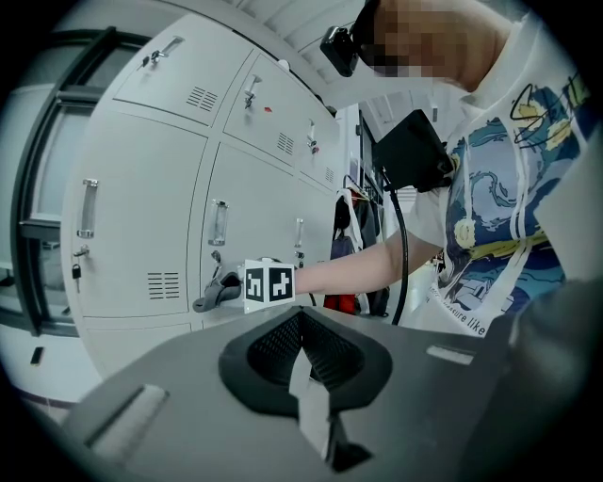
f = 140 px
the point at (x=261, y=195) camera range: 0.393 metres
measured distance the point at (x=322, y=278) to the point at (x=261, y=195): 0.282 metres
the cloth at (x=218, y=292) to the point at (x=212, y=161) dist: 0.301 metres
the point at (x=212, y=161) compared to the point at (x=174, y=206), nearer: the point at (x=174, y=206)
